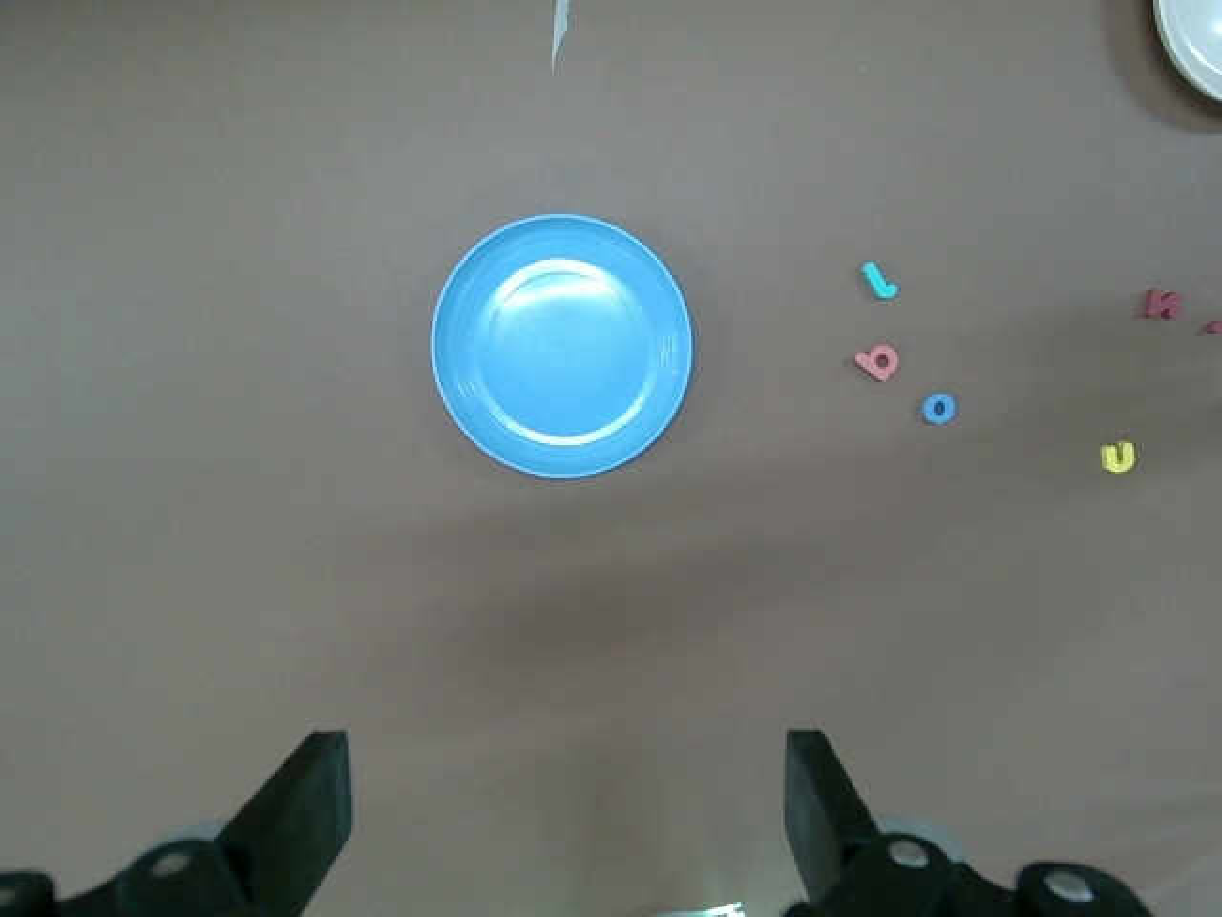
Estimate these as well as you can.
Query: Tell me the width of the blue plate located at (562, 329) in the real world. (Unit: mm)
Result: about 198 mm
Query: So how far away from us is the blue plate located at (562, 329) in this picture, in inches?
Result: about 22.7 in
